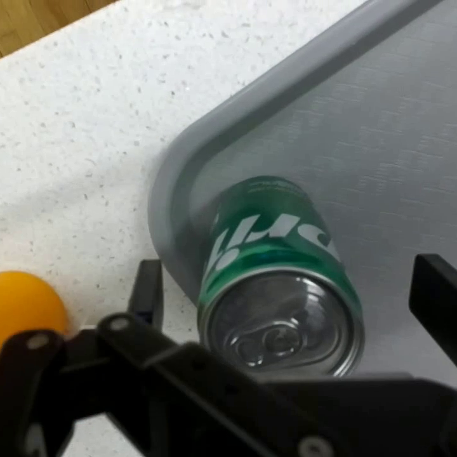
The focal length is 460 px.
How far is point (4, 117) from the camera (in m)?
0.24
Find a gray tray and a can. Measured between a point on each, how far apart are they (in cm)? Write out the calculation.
Gray tray: pixel (428, 122), depth ≈ 22.7 cm
Can: pixel (279, 318), depth ≈ 15.0 cm
Offset across the image ≈ 11.7 cm
Depth offset = 22.7 - 15.0 = 7.7 cm
Total distance = √(offset across the image² + depth offset²) = √(11.7² + 7.7²) = 14.0 cm
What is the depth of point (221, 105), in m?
0.22
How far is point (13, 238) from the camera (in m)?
0.26
